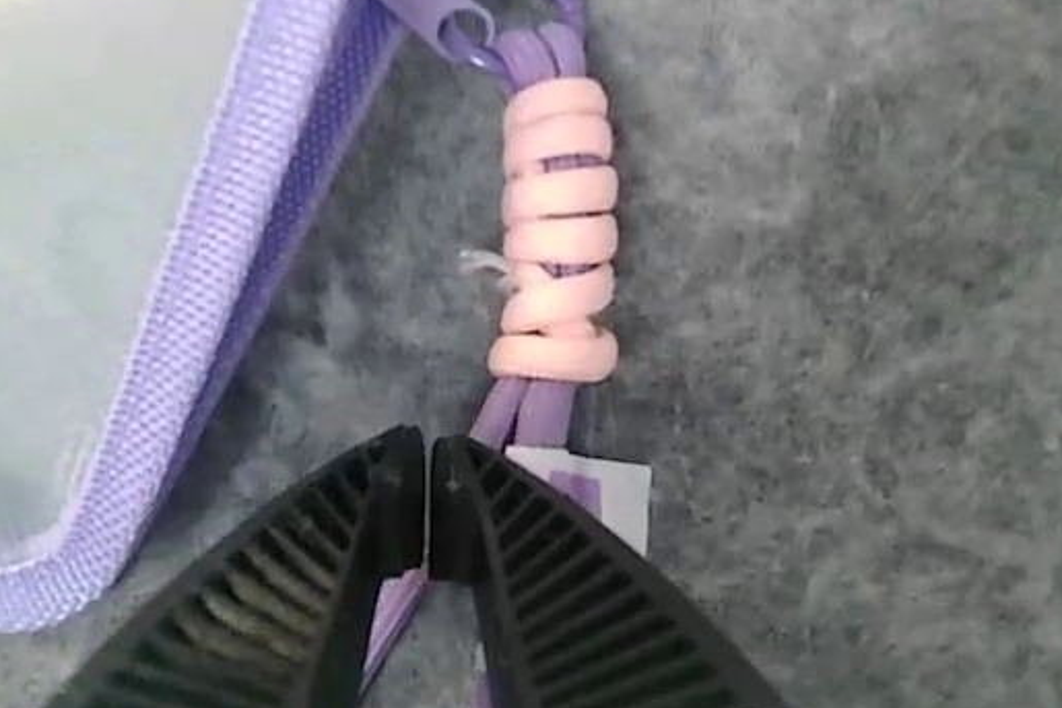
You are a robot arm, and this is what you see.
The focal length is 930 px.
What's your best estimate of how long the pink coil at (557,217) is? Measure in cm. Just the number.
4.2
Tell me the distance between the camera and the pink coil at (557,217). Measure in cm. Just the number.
13.2
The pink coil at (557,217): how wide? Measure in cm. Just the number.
1.6
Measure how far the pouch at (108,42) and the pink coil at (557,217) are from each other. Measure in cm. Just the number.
7.6
